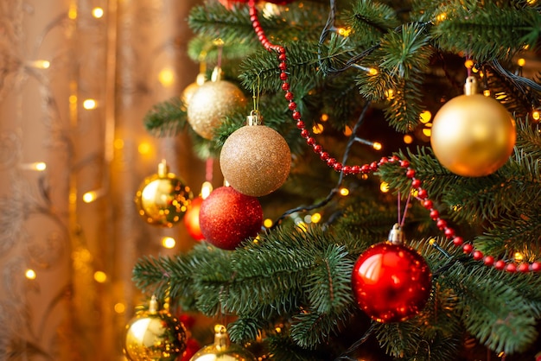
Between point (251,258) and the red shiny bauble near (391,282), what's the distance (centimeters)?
12.3 centimeters
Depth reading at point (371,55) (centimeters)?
65.6 centimeters
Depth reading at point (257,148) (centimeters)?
64.7 centimeters
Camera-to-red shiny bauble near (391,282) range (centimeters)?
58.3 centimeters
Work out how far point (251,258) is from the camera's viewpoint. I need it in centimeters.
64.7 centimeters
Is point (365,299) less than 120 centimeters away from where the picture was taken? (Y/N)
Y
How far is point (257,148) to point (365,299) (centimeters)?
15.2 centimeters
